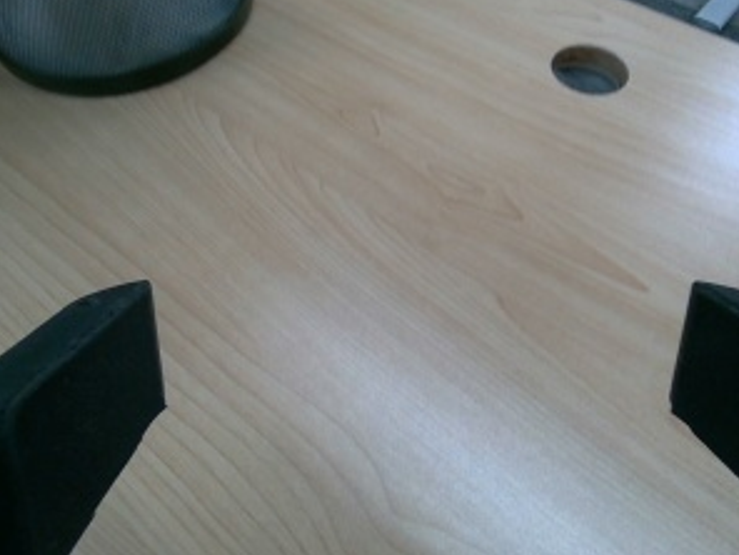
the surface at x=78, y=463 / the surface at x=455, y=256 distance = 9.1 in
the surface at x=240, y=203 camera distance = 11.9 in
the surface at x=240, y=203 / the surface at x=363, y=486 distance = 6.4 in
